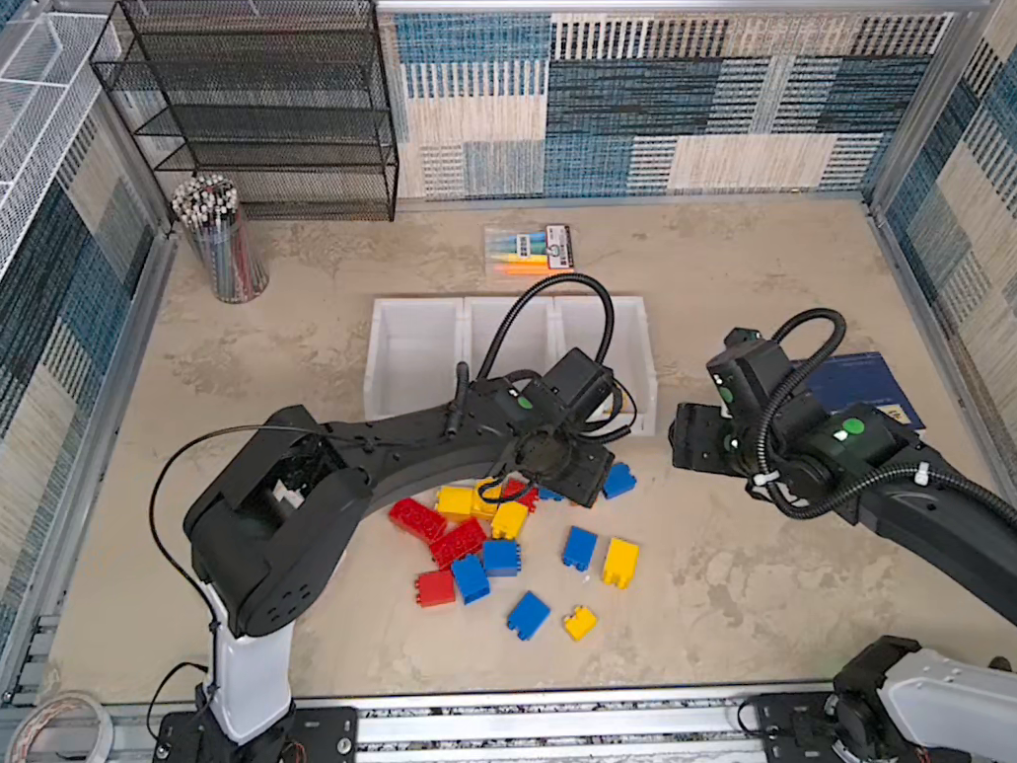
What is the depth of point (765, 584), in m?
0.85
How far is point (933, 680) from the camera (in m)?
0.61
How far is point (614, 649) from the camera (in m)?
0.81
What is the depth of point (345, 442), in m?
0.52
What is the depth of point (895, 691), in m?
0.63
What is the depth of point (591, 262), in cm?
114.8
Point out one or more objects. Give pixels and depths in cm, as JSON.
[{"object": "blue lego in bin", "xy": [474, 584], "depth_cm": 83.2}, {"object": "blue lego", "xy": [526, 617], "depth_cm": 82.3}, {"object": "blue lego", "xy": [501, 558], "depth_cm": 85.1}, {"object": "yellow lego", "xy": [621, 558], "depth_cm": 84.3}, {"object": "black wire shelf rack", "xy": [282, 103], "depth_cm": 111.2}, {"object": "small red lego", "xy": [435, 587], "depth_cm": 84.7}]
